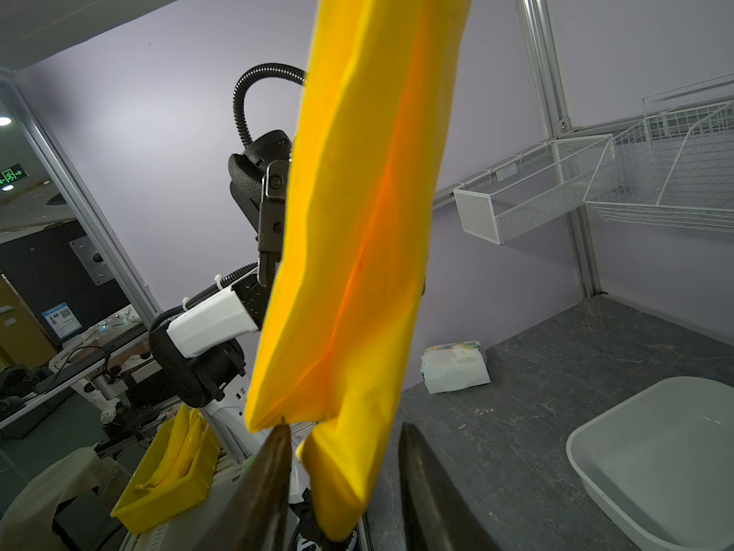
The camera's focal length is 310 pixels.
Is it more than 60 centimetres from the camera to the surface at column 95, row 485? Reply YES or NO.
Answer: YES.
Estimate depth: the surface at column 147, row 181. Answer in centimetres.
Answer: 61.4 centimetres.
What's the distance from my viewpoint to the surface at column 453, row 216 in centimetres?
Answer: 76.6 centimetres.
Using depth, how far is the surface at column 147, row 181 from the surface at column 450, row 320 in centimetres?
Answer: 76.9 centimetres.
Could you estimate how far the surface at column 106, row 391 is from the camera in centimetres?
Answer: 73.0 centimetres.
need distance the surface at column 106, row 391 to the surface at column 453, row 216
Answer in centimetres.
Answer: 94.8 centimetres.
Depth estimate for the surface at column 450, row 320, please. Answer in centimetres.
Answer: 82.7 centimetres.
